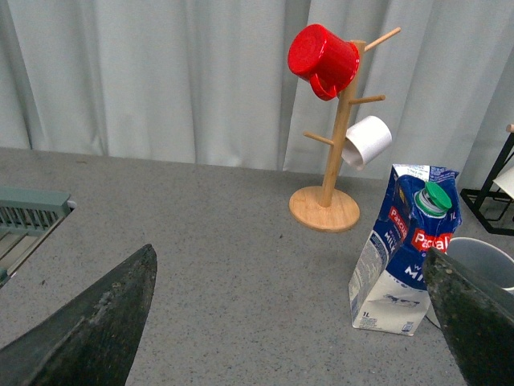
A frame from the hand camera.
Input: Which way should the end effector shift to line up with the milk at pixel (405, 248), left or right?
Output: Right.
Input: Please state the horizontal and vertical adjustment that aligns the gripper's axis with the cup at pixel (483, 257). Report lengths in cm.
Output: Right: 27.8 centimeters, down: 19.7 centimeters.
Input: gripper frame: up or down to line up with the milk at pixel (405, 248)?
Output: Down.
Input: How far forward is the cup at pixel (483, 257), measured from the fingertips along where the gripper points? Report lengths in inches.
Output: About 9.2 inches.
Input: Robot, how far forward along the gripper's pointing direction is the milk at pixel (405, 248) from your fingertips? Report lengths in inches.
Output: About 6.5 inches.
